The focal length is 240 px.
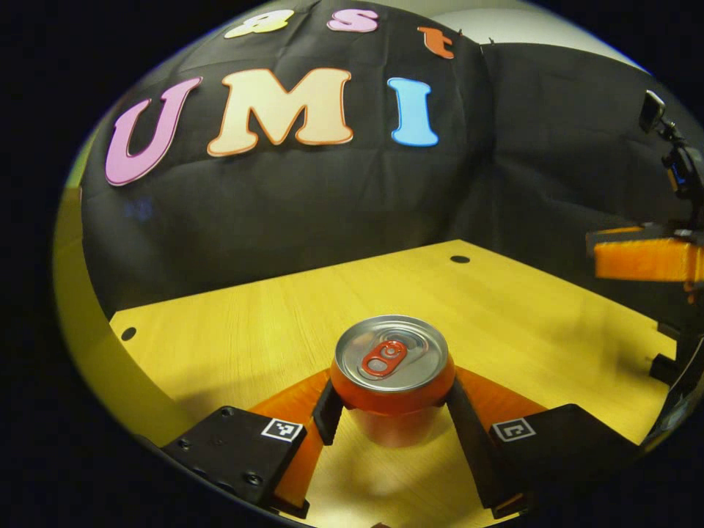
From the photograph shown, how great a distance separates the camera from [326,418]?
0.09 m

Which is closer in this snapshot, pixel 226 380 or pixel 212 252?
pixel 226 380

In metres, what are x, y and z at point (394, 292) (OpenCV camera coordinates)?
(0.081, 0.061, 0.432)

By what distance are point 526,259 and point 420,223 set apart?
42.9 cm

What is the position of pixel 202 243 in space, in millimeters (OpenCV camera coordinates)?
(-345, -51, 445)

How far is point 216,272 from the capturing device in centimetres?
48.4

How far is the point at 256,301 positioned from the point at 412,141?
0.60 m

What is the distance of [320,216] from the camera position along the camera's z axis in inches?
21.12

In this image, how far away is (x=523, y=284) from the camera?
406 mm

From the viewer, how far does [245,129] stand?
0.39m

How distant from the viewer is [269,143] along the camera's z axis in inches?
16.94

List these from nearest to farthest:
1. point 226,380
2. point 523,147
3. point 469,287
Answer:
point 226,380 < point 469,287 < point 523,147

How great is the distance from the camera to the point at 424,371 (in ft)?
0.30

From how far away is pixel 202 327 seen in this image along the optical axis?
34.8 cm

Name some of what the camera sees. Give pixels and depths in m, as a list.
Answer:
- orange pop can (391, 381): 0.091 m

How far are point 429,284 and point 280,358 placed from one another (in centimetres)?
32.4

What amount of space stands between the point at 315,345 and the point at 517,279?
452 mm

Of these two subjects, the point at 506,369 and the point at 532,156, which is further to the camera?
the point at 532,156
